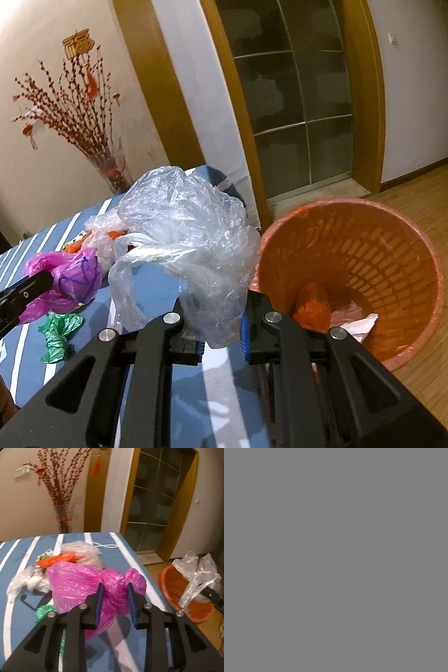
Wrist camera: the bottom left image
**Question:** The crumpled pink plastic bag at pixel [89, 586] or the surface at [42, 510]: which one is nearer the camera? Answer in a sentence.
**Answer:** Of the surface at [42, 510] and the crumpled pink plastic bag at pixel [89, 586], the one nearer the lens is the crumpled pink plastic bag at pixel [89, 586].

**Question:** Tell me how far into the scene the surface at [165, 526] sits, measured from the camera. (in meters) A rough figure will do. Answer in a sentence.
**Answer:** Seen from the camera, the surface at [165, 526] lies at a depth of 1.58 m.

**Question:** How much more remote from the camera is the surface at [193, 537] than the surface at [154, 503]? (in meters) A rough figure will do. Answer in a sentence.
**Answer:** Compared with the surface at [154, 503], the surface at [193, 537] is farther from the lens by 0.32 m.

**Question:** Of the surface at [119, 501] and the surface at [141, 565], which one is farther from the camera? Answer in a sentence.
**Answer:** Depth comparison of the surface at [141, 565] and the surface at [119, 501]: the farther is the surface at [119, 501].

**Question:** What's the distance from my viewpoint to the surface at [172, 490]? (in meters) A rough figure will do. Answer in a sentence.
**Answer:** The camera is separated from the surface at [172, 490] by 1.17 m.

